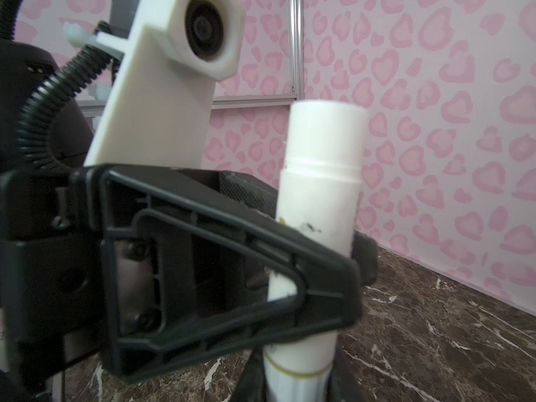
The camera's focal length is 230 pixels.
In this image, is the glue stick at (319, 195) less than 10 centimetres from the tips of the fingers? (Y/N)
Y.
